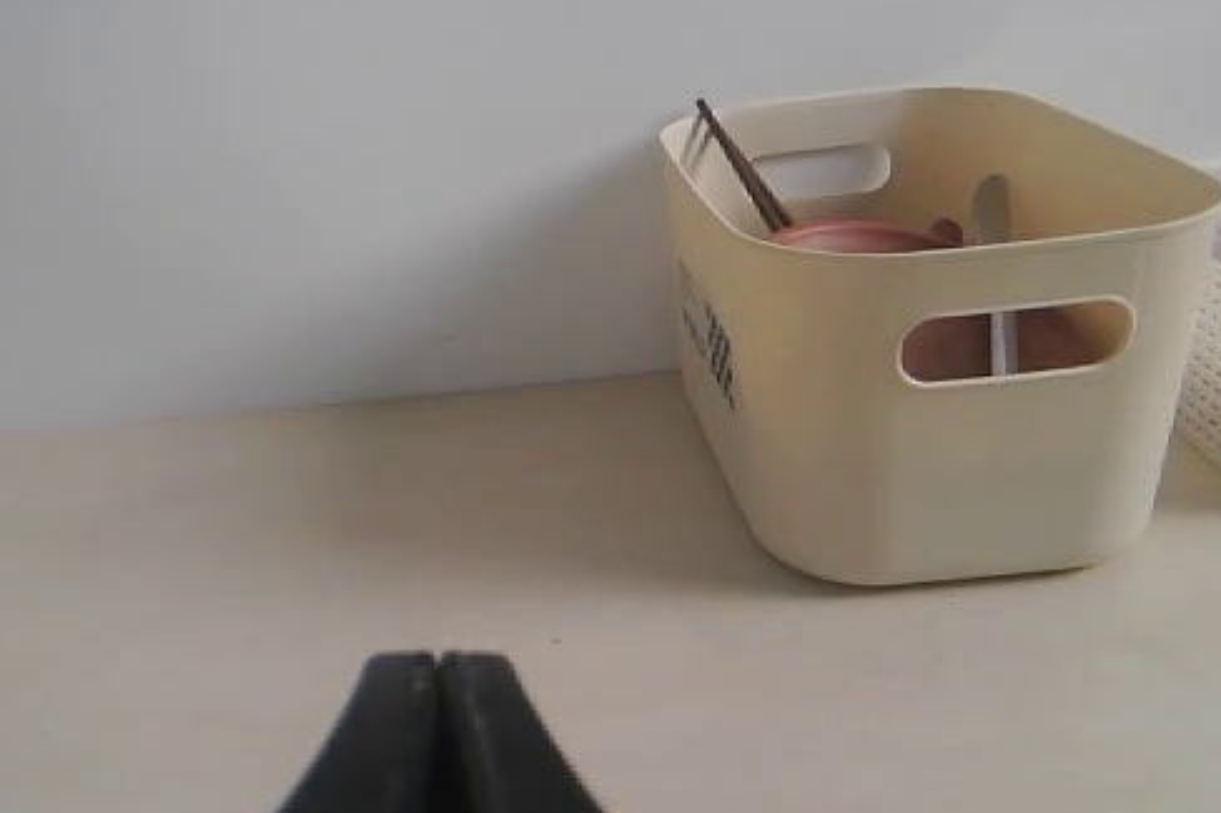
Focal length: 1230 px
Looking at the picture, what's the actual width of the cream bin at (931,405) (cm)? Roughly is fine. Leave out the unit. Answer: 21
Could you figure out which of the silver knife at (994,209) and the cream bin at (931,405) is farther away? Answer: silver knife
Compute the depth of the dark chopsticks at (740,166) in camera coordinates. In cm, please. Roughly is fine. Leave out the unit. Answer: 58
